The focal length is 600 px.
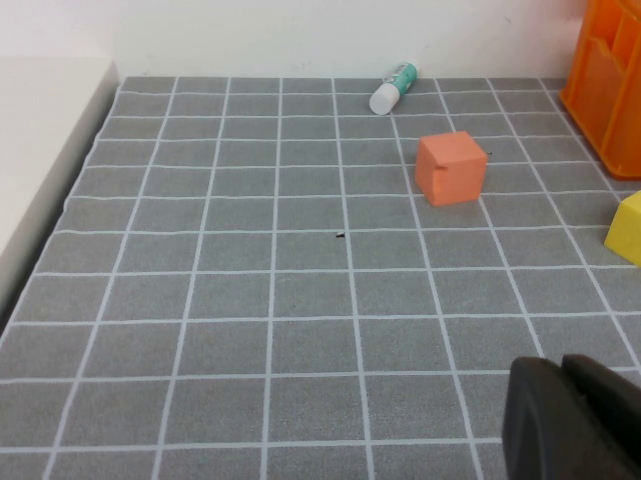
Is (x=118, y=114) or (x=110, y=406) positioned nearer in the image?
(x=110, y=406)

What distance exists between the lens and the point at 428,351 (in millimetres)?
331

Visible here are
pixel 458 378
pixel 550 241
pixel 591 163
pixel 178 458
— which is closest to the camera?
pixel 178 458

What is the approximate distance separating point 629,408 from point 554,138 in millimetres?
454

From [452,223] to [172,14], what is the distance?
32.1 centimetres

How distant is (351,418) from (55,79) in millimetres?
422

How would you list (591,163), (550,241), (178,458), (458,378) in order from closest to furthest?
(178,458), (458,378), (550,241), (591,163)

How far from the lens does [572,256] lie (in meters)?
0.39

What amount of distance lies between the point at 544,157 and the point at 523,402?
41.6 centimetres

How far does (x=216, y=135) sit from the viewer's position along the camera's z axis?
502 millimetres

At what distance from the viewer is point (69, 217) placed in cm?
41.7

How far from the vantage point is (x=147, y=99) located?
548 mm

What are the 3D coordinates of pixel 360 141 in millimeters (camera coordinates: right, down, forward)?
(35, -88, 497)

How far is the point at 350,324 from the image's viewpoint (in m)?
0.34

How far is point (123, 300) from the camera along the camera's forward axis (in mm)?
358

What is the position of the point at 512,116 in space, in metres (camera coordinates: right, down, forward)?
(0.170, -0.115, 0.529)

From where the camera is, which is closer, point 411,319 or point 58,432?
point 58,432

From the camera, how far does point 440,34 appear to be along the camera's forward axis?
559mm

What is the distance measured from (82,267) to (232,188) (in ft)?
0.40

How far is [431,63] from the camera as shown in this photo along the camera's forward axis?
0.58 meters

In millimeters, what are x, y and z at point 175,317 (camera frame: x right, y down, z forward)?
(-81, 40, 348)

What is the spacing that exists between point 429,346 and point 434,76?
33.8 cm

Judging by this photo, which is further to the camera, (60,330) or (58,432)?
(60,330)
